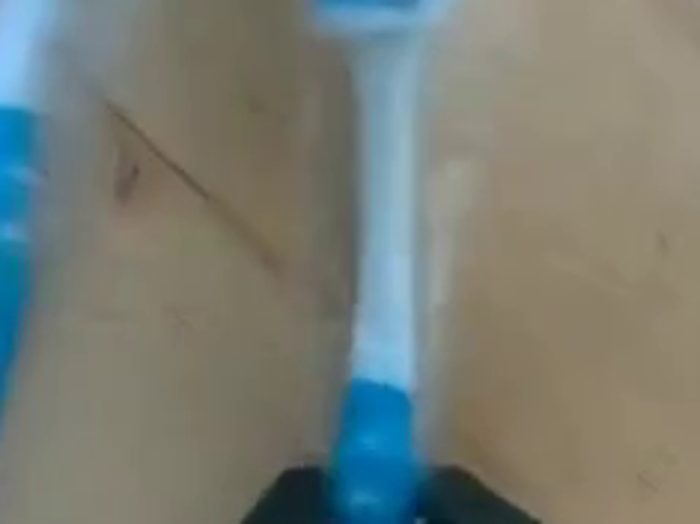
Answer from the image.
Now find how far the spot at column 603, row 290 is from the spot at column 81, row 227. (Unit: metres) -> approximately 0.053 meters
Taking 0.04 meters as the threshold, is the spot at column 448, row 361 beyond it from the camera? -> yes
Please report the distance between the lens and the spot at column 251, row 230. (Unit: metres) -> approximately 0.098 meters
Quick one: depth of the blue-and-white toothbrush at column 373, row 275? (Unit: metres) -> approximately 0.095 meters
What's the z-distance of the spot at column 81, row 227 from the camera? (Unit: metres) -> approximately 0.096 meters
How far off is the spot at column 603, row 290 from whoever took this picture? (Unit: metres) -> approximately 0.102 meters
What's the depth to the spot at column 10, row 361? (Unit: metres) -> approximately 0.094 meters
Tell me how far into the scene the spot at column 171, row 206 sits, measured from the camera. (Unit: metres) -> approximately 0.097 meters
